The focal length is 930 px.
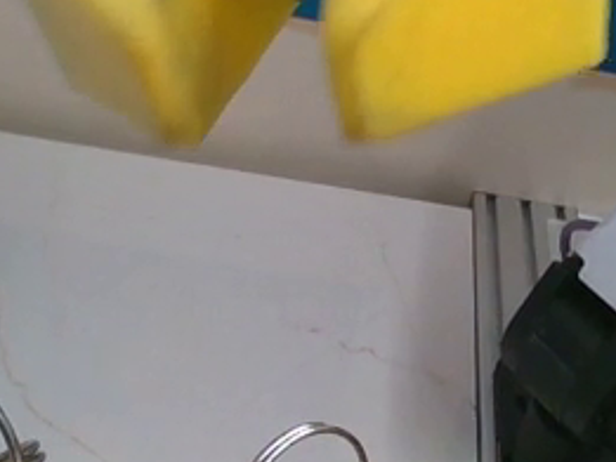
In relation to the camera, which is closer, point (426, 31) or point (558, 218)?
point (426, 31)

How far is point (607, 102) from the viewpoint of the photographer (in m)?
0.74

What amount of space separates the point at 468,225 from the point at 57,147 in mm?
339

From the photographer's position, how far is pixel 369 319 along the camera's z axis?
645 mm

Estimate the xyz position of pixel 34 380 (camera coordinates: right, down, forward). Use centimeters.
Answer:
(-16.6, 9.2, 56.6)

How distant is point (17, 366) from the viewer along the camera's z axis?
1.881 feet

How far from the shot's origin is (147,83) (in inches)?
3.62

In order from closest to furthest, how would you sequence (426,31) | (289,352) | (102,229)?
1. (426,31)
2. (289,352)
3. (102,229)

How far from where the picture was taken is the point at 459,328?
2.124ft

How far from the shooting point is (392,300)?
2.179 feet

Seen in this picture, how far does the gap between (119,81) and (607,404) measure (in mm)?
391

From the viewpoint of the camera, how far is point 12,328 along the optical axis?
1.971ft

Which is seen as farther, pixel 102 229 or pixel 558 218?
pixel 558 218

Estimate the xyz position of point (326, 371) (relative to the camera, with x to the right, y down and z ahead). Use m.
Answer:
(0.012, 0.091, 0.598)

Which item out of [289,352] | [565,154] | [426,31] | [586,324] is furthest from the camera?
[565,154]

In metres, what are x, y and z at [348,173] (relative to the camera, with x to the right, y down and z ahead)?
(0.035, -0.047, 0.797)

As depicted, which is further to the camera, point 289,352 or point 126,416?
point 289,352

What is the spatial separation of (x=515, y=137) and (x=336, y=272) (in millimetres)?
199

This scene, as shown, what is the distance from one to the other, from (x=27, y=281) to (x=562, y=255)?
0.41 meters

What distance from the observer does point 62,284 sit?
0.64 m

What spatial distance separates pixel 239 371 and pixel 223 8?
0.49 metres

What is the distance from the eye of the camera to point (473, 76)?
0.09m

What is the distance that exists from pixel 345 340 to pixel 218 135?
0.25 m
